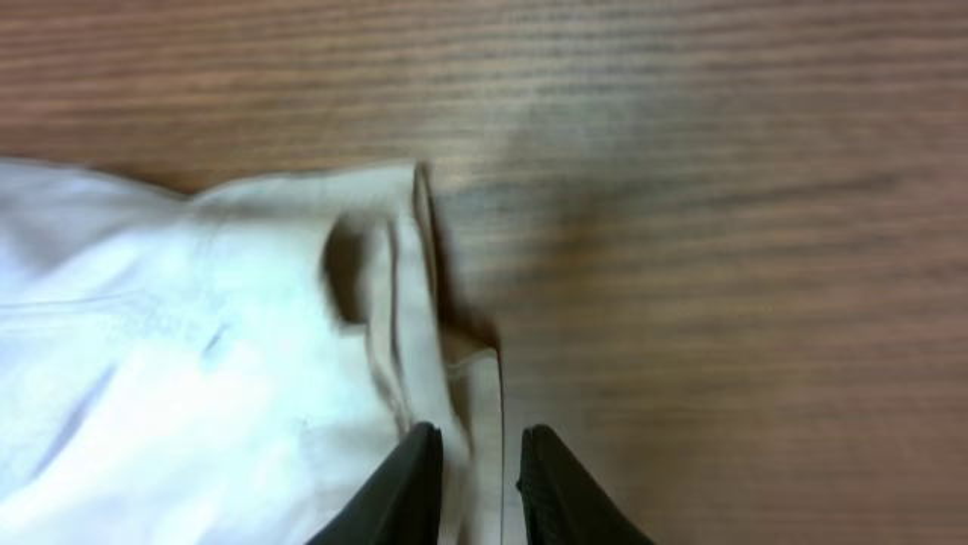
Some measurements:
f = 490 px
Query: How far should the hand move laterally to line up with the wrinkled cream cloth at column 230, row 358? A rough figure will do.
Result: Approximately 82 millimetres to the left.
Query: Determine if the end effector, advanced 27 millimetres along its pointing direction, would still be short of the wrinkled cream cloth at column 230, row 358. (Y/N)
Result: Y
